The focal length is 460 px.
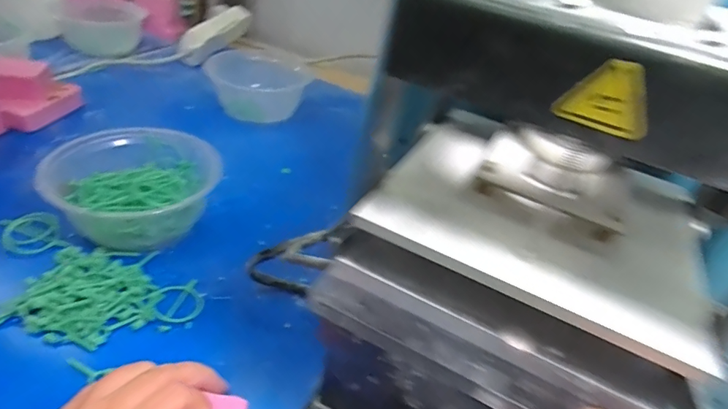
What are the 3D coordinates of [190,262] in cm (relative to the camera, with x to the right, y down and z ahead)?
(-14.6, 4.9, 39.0)

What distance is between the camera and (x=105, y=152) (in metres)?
0.42

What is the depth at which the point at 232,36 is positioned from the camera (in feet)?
2.60

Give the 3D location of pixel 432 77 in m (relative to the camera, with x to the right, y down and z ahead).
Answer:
(0.023, -0.042, 0.153)

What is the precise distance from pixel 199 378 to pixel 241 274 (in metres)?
0.12

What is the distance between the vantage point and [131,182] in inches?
14.74

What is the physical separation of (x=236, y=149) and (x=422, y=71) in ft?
1.48

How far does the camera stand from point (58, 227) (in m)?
0.39

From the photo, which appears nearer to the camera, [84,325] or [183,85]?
[84,325]

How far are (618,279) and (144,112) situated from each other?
58.2cm

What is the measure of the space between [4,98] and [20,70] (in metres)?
0.04

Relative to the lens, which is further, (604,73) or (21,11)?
(21,11)

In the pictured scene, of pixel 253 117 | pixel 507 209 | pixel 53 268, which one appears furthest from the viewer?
pixel 253 117

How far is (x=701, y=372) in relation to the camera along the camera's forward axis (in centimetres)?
15.0

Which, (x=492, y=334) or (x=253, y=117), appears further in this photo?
(x=253, y=117)

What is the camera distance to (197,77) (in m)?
0.68

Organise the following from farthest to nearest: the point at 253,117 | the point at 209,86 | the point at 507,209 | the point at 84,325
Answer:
the point at 209,86
the point at 253,117
the point at 84,325
the point at 507,209

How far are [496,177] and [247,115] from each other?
0.46m

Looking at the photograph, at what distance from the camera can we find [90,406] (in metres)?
0.24

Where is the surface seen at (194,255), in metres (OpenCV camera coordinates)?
(-0.147, 0.044, 0.400)

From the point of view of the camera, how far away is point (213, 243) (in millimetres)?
417

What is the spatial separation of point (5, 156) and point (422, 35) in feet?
1.66

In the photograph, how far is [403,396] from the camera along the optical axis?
25.1 centimetres
